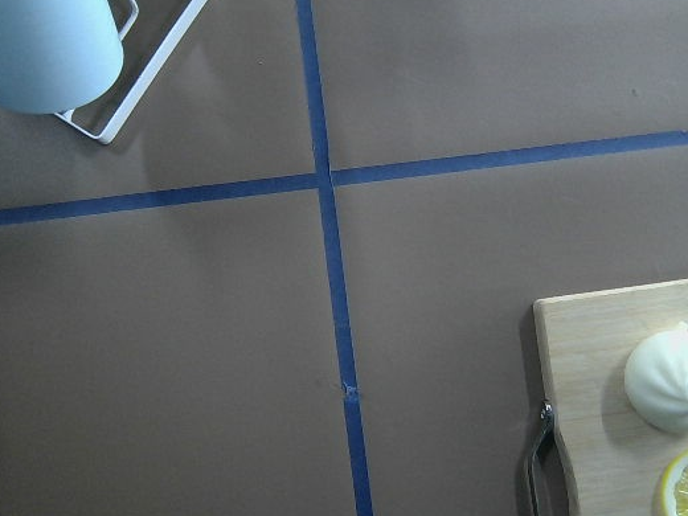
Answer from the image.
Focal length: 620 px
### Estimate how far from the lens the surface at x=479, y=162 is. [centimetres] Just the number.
39.2

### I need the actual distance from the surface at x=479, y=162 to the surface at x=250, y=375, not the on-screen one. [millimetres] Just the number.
197

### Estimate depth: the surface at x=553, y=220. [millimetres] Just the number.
388

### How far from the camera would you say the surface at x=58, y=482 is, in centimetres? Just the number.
38.1

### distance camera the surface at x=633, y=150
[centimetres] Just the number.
39.0

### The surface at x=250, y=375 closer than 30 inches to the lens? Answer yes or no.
Yes

